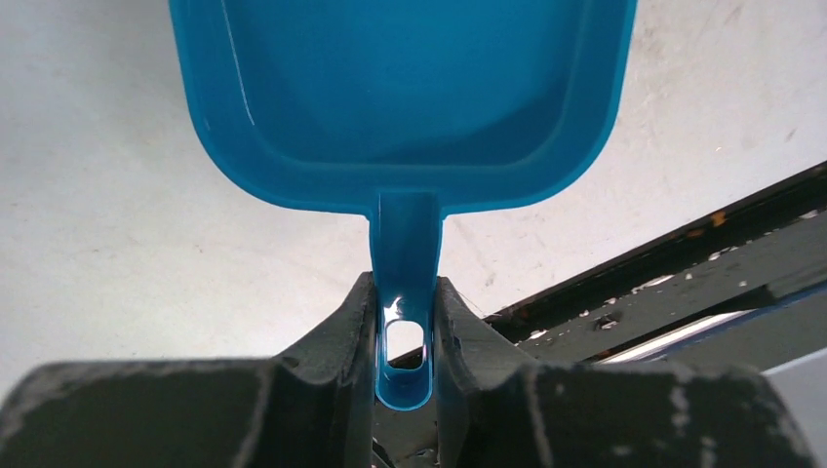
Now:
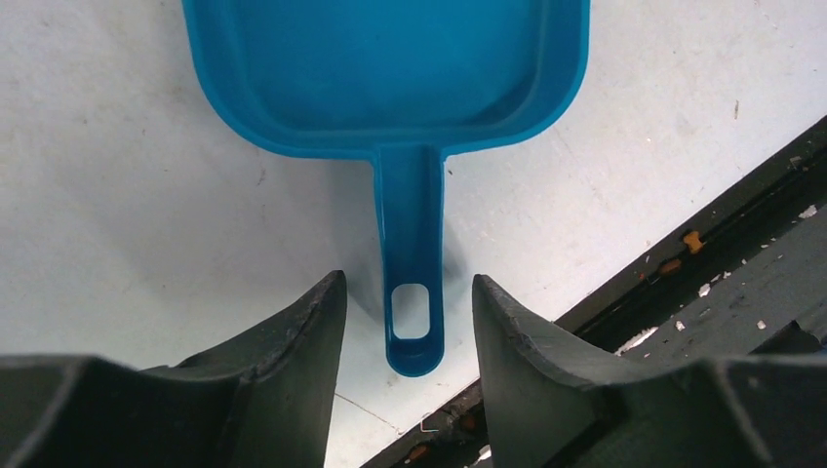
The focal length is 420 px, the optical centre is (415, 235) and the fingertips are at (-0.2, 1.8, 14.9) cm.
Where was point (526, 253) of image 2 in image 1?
[603, 215]
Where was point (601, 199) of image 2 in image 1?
[667, 186]
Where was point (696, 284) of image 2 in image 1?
[710, 250]
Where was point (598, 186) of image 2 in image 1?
[668, 177]
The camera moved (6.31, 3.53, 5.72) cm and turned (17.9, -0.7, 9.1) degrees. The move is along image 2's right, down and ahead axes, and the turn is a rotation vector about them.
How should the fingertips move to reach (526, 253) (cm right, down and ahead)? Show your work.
Same point in image 1: (603, 215)
Lens distortion: small
Corrected for the turn = (603, 215) rotated by (-17.9, 0.7, -9.1) degrees = (619, 317)
Disparity in x = 619 - 526 = 93 px
Pixels from centre = 619 - 415 = 204 px
Depth = (focal length * move right - pixels from centre * move ahead) / disparity = (420 * 6.31 - 204 * 5.72) / 93 = (2650.2 - 1166.88) / 93 = 1483.32 / 93 = 15.9 cm
Right of the camera = (x - centre x) * depth / focal length = (526 - 415) * 15.9 / 420 = 4.2 cm
Down from the camera = (y - centre y) * depth / focal length = (253 - 235) * 15.9 / 420 = 0.7 cm
Offset = (right, down, depth) - fingertips = (4.2, 0.7, 15.9) - (-0.2, 1.8, 14.9) = (4.4, -1.1, 1.0) cm
If I closed now, would that point be between the fingertips? maybe
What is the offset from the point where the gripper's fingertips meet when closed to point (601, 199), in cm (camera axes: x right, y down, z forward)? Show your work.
Same point in image 1: (667, 186)
Lens distortion: small
Corrected for the turn = (667, 186) rotated by (-17.9, 0.7, -9.1) degrees = (673, 278)
Disparity in y = 278 - 199 = 79 px
Pixels from centre = 278 - 235 = 43 px
Depth = (focal length * move down - pixels from centre * move ahead) / disparity = (420 * 3.53 - 43 * 5.72) / 79 = (1482.6 - 245.96) / 79 = 1236.64 / 79 = 15.7 cm
Right of the camera = (x - centre x) * depth / focal length = (601 - 415) * 15.7 / 420 = 7.0 cm
Down from the camera = (y - centre y) * depth / focal length = (199 - 235) * 15.7 / 420 = -1.3 cm
Offset = (right, down, depth) - fingertips = (7.0, -1.3, 15.7) - (-0.2, 1.8, 14.9) = (7.2, -3.1, 0.8) cm
If I closed now, would that point be between the fingertips? no
